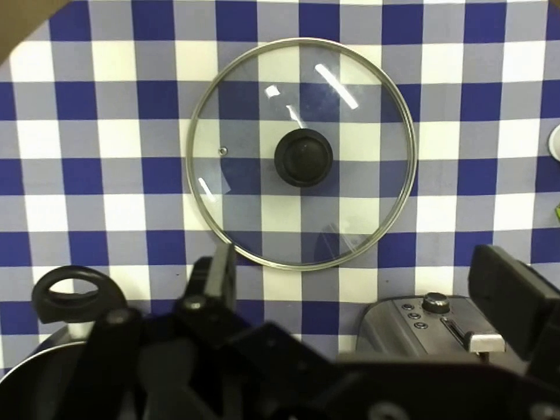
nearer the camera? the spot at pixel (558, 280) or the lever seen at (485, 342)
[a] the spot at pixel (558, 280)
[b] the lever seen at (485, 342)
[b] the lever seen at (485, 342)
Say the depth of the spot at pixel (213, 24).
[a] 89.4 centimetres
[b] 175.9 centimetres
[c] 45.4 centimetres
[c] 45.4 centimetres
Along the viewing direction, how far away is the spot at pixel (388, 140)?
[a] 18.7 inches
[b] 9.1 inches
[a] 18.7 inches
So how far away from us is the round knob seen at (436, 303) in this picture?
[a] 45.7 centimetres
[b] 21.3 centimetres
[a] 45.7 centimetres
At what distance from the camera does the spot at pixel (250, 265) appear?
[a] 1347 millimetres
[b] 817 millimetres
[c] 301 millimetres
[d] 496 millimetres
[d] 496 millimetres
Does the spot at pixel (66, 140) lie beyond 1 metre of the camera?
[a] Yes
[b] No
[b] No
